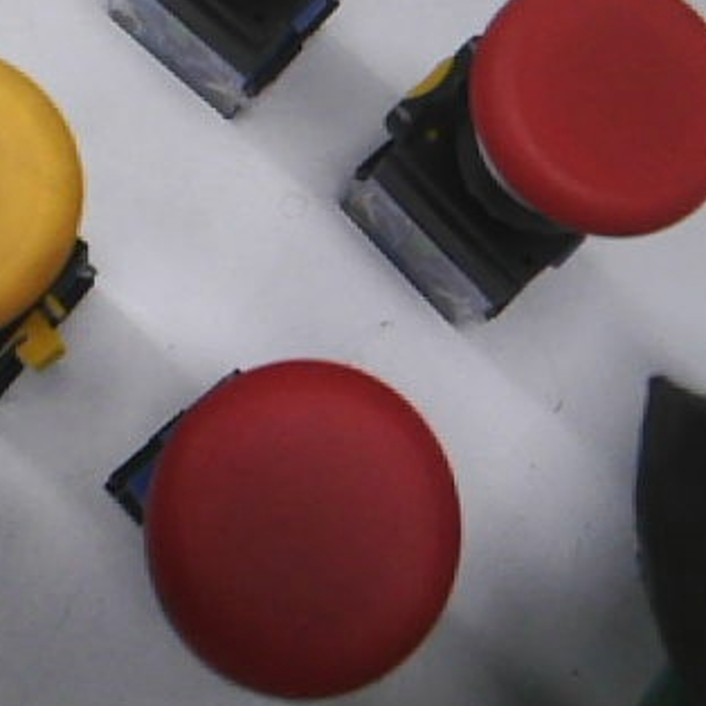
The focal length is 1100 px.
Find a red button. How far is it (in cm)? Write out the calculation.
Pixel: (304, 518)
Endpoints: (303, 360), (303, 695)
Span in pixels = 695 − 360 = 335 px
Actual span ≈ 3.8 cm
Distance = focal length × actual span / span in pixels = 1100 × 3.8 / 335 = 12.5 cm
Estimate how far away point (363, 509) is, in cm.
13.1
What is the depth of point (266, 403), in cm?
13.3
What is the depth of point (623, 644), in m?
0.209
